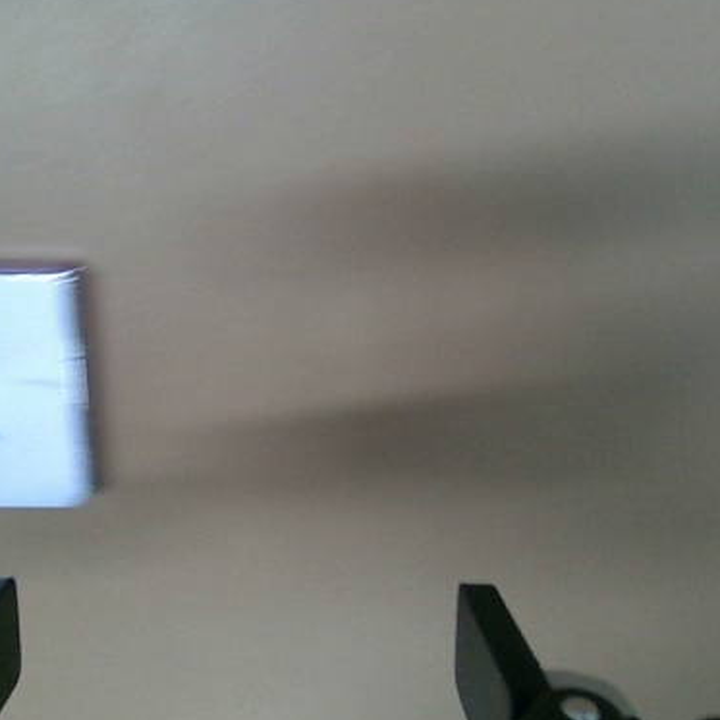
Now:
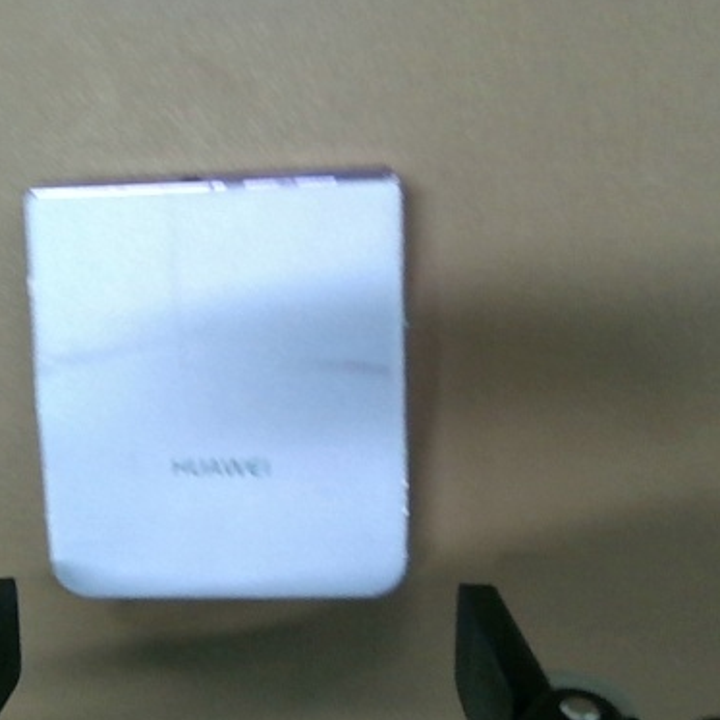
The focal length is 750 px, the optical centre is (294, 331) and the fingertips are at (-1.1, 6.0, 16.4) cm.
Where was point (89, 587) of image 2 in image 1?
out of view
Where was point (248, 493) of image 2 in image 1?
out of view
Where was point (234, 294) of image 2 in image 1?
out of view
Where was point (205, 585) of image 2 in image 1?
out of view
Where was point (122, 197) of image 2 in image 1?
out of view
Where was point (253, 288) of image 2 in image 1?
out of view
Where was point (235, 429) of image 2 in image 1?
out of view
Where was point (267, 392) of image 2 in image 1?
out of view
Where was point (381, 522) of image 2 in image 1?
[63, 468]
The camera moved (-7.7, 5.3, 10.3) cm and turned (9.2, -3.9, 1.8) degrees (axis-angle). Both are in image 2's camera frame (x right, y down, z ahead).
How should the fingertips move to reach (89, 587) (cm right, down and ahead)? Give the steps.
Match in image 1: out of view, so can't triangulate
Depth by eye ~ 15.4 cm
Right of the camera = (x - centre x) * depth / focal length = (89 - 294) * 15.4 / 750 = -4.2 cm
Down from the camera = (y - centre y) * depth / focal length = (587 - 331) * 15.4 / 750 = 5.3 cm
Offset = (right, down, depth) - fingertips = (-4.2, 5.3, 15.4) - (-1.1, 6.0, 16.4) = (-3.1, -0.7, -1.0) cm
Is that point where the fingertips would close? maybe
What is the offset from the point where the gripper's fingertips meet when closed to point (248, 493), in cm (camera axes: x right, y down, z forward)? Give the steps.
Match in image 1: out of view, so can't triangulate
Depth by eye ~ 14.8 cm
Right of the camera = (x - centre x) * depth / focal length = (248 - 294) * 14.8 / 750 = -0.9 cm
Down from the camera = (y - centre y) * depth / focal length = (493 - 331) * 14.8 / 750 = 3.2 cm
Offset = (right, down, depth) - fingertips = (-0.9, 3.2, 14.8) - (-1.1, 6.0, 16.4) = (0.2, -2.8, -1.6) cm
Is that point where the fingertips would close? no
